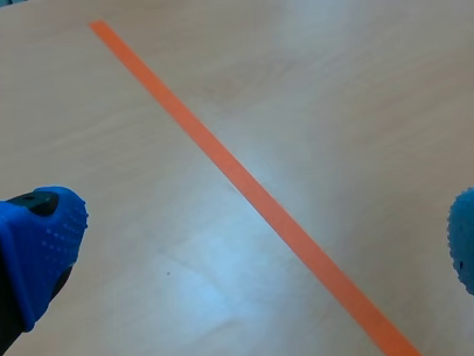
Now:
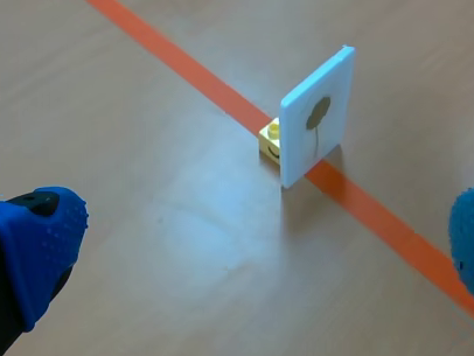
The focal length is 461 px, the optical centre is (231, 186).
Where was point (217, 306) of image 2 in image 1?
[203, 354]
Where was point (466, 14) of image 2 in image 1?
[454, 140]
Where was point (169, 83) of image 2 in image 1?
[194, 156]
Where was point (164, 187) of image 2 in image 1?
[174, 243]
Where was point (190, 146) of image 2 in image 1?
[203, 212]
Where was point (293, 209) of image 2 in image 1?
[282, 281]
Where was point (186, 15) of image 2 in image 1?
[217, 102]
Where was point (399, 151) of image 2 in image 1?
[381, 246]
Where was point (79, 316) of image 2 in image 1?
[82, 342]
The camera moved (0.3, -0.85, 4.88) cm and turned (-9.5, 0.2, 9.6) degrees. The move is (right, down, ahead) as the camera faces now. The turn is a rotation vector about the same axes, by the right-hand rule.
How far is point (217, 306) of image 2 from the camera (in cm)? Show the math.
Same point in image 1: (203, 354)
Lens distortion: small
Without the rotation = (203, 354) rotated by (9.5, -0.2, -9.6) degrees = (224, 274)
Disparity in y = 274 - 306 = -32 px
Pixels from centre = 274 - 186 = 88 px
Depth = (focal length * move down - pixels from centre * move ahead) / disparity = (461 * (-0.85) - 88 * 4.88) / (-32) = (-391.85 - 429.44) / (-32) = -821.29 / (-32) = 25.7 cm
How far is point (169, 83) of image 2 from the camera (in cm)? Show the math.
Same point in image 1: (194, 156)
Lens distortion: small
Without the rotation = (194, 156) rotated by (9.5, -0.2, -9.6) degrees = (180, 85)
Disparity in x = 180 - 169 = 11 px
Pixels from centre = 180 - 231 = -51 px
Depth = (focal length * move right - pixels from centre * move ahead) / disparity = (461 * 0.3 - (-51) * 4.88) / 11 = (138.3 - (-248.88)) / 11 = 387.18 / 11 = 35.2 cm
